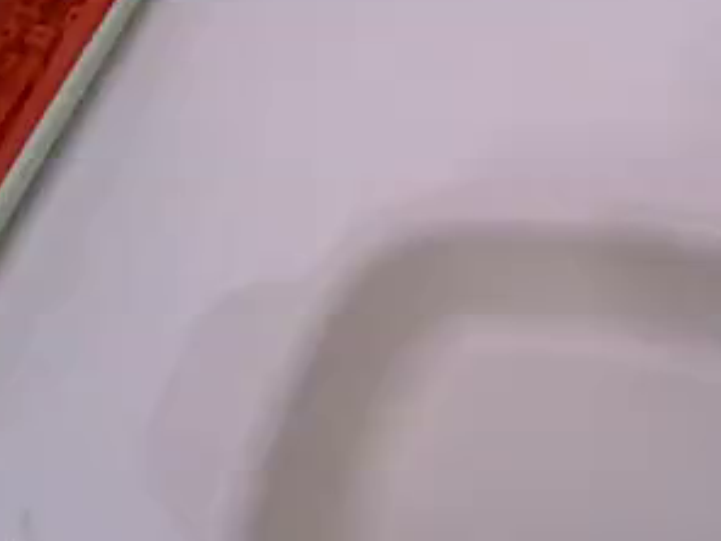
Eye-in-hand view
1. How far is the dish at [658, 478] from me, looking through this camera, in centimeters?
24.2 centimeters
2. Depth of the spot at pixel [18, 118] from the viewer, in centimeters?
33.5 centimeters
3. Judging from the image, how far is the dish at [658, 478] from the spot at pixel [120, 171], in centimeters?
19.9 centimeters
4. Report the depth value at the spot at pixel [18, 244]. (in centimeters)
32.6 centimeters
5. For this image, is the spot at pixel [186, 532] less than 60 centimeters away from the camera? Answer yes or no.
yes
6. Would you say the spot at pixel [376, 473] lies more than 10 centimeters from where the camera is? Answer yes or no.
yes
